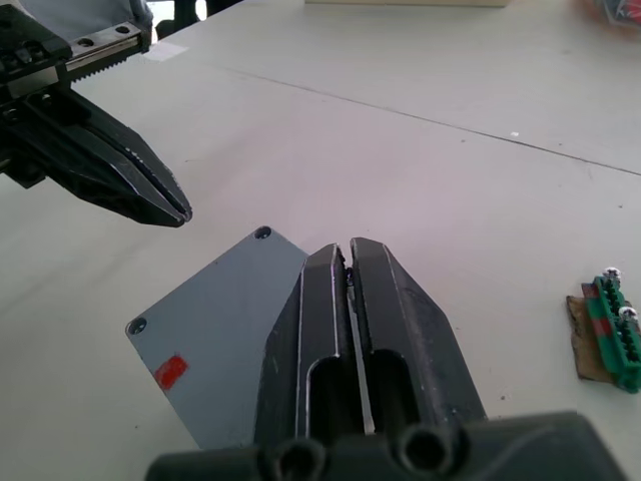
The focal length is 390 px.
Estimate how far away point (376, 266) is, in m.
0.079
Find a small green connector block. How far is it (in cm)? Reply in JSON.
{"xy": [617, 333], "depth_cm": 16.1}
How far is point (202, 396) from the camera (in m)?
0.118
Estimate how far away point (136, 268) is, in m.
0.233
